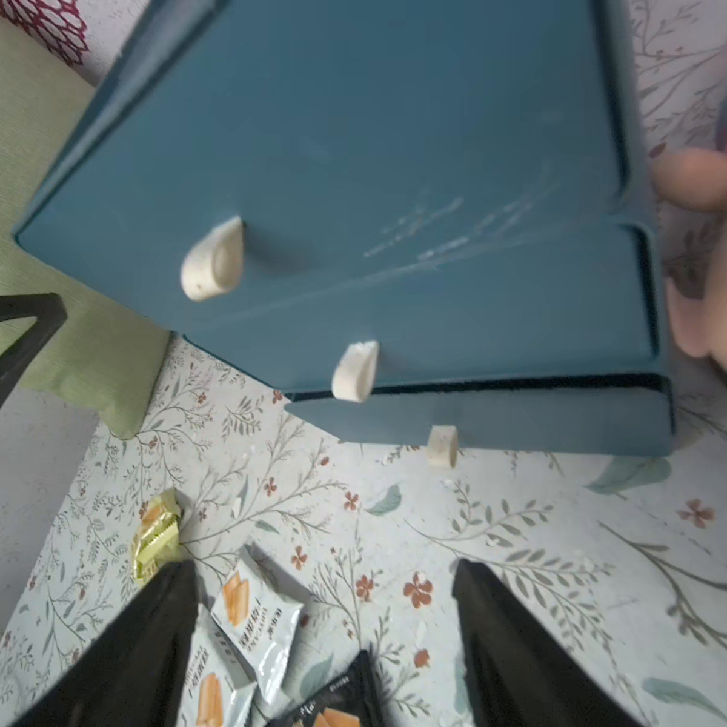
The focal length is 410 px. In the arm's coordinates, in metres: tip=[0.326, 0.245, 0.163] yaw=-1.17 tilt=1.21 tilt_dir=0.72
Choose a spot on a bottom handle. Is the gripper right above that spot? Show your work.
Bottom handle: at (443, 444)
Where the gripper would land: (535, 632)
Gap right in the picture: about -0.009 m
Gap up in the picture: about 0.073 m
Picture right, in the arm's axes = (cos(yaw), sin(yaw)) = (cos(-1.17), sin(-1.17)) = (0.390, -0.921)
Picture up, in the arm's axes = (-sin(yaw), cos(yaw)) = (0.921, 0.390)
Move = gap right * picture right + gap up * picture up = -0.009 * (0.390, -0.921) + 0.073 * (0.921, 0.390) = (0.064, 0.037) m
Target = tip + move = (0.326, 0.245) + (0.064, 0.037) = (0.390, 0.282) m
Length of the move = sqrt(0.064^2 + 0.037^2) = 0.074 m
Lined up (within 0.02 m)? 0.074 >= 0.02, so no
